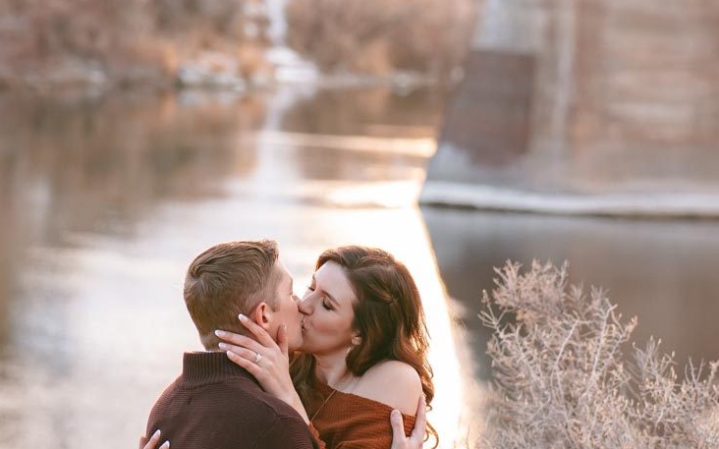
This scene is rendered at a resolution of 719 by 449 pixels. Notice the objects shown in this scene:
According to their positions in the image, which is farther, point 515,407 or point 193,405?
point 515,407

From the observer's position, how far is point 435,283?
1564 centimetres

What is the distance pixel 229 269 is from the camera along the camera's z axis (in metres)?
4.06

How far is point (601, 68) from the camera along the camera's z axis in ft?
67.4

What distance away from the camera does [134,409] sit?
428 inches

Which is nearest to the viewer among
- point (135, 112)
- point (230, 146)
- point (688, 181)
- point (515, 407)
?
point (515, 407)

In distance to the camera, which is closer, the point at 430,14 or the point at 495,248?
the point at 495,248

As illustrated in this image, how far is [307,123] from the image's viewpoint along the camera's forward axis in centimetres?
3812

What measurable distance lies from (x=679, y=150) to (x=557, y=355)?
46.0ft

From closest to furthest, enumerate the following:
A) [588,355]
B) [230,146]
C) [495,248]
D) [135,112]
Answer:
1. [588,355]
2. [495,248]
3. [230,146]
4. [135,112]

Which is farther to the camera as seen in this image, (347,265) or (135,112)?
(135,112)

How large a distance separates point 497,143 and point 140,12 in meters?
41.6

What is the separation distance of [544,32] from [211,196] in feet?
17.6

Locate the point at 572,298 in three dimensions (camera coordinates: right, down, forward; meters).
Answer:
(1.10, 0.38, 8.14)

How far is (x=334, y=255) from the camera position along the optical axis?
15.1ft

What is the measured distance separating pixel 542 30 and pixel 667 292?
5941 millimetres

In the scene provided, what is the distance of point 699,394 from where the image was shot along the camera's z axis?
6.52 m

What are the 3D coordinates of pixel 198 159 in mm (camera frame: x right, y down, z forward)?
(-2909, -1174, 28226)

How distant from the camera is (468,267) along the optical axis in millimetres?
16516

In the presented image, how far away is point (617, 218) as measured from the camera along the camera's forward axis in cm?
2065

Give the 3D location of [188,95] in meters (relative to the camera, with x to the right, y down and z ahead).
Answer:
(-5.63, -4.22, 51.10)

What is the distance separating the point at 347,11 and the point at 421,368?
67.9 metres

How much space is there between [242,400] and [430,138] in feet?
100
